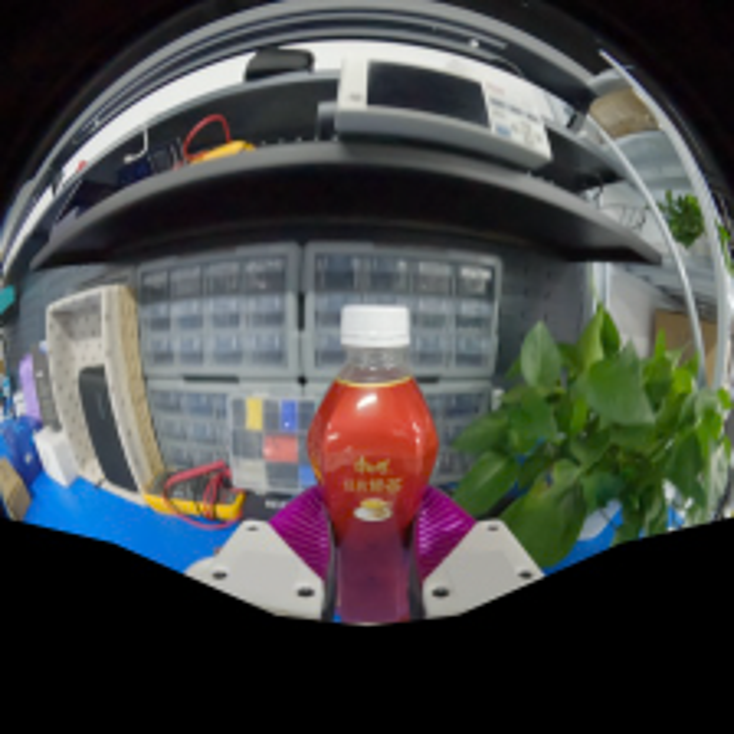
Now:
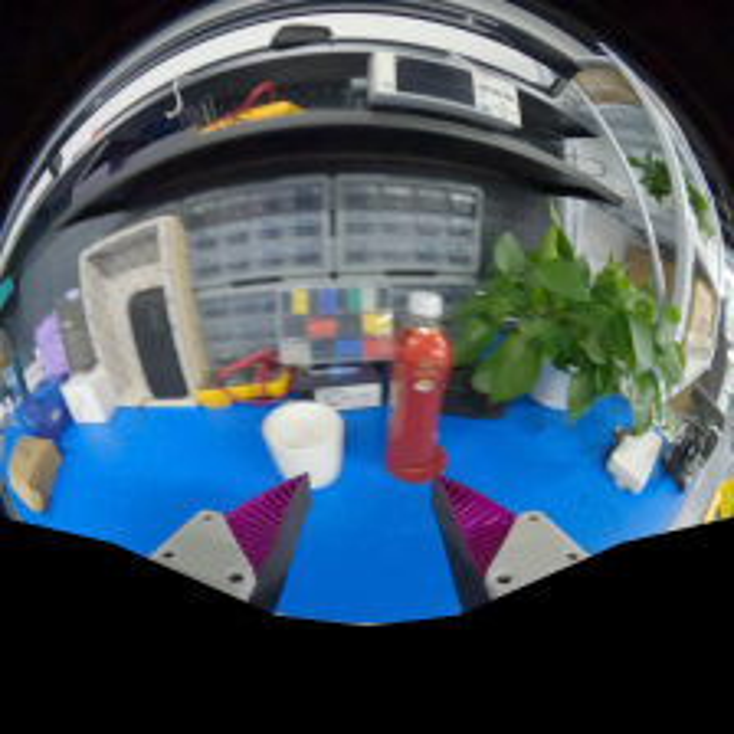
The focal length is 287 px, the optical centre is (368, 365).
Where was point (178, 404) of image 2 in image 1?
[129, 497]
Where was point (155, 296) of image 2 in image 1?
[98, 378]
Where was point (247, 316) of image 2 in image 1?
[201, 418]
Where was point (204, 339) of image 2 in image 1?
[159, 434]
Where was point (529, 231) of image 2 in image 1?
[553, 310]
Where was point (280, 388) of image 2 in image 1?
[229, 513]
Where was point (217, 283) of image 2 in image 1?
[169, 373]
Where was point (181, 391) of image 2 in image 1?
[131, 486]
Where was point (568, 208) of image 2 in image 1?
[595, 275]
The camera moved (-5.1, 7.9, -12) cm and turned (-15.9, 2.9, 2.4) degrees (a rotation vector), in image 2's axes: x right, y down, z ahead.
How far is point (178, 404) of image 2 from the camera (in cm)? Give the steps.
Same point in image 1: (129, 497)
Lens distortion: too large to triangulate
Depth by eye: about 46.5 cm
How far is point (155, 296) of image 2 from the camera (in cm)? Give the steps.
Same point in image 1: (98, 378)
Lens distortion: too large to triangulate
Depth by eye: about 36.3 cm
